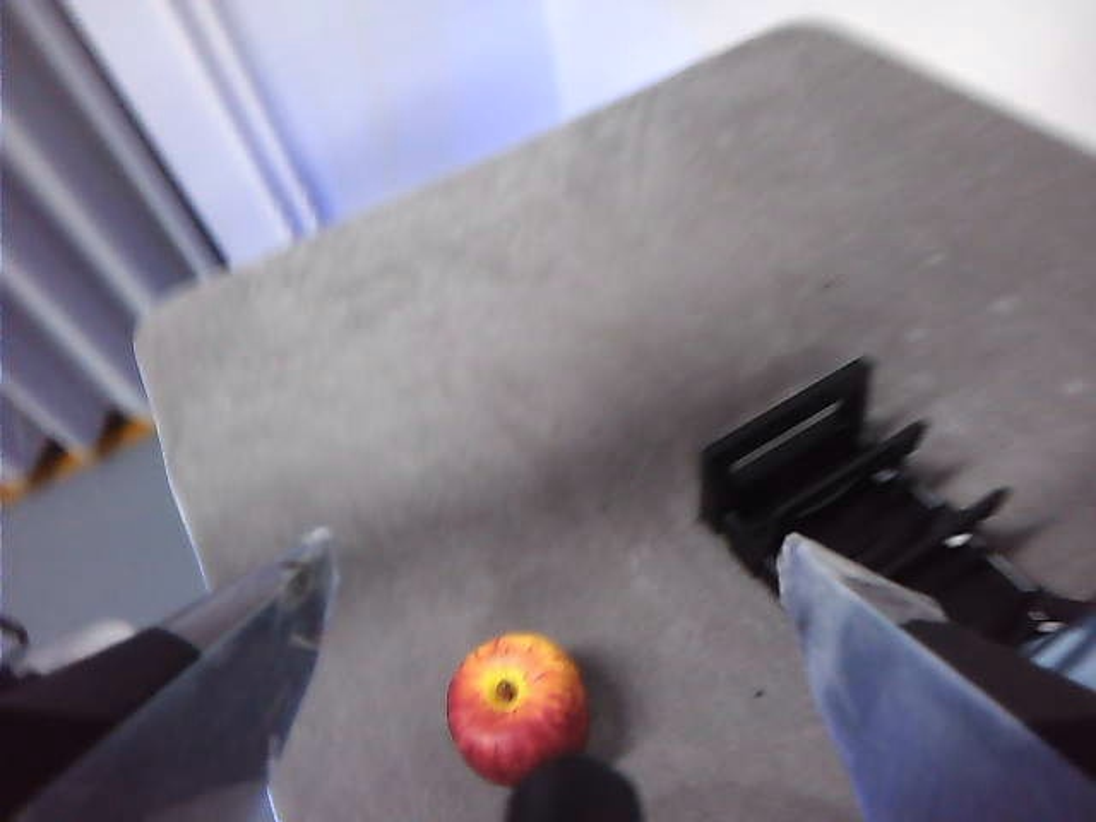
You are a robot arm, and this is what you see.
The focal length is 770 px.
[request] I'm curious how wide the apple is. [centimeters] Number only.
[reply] 6.8
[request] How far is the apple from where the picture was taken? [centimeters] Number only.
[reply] 37.1
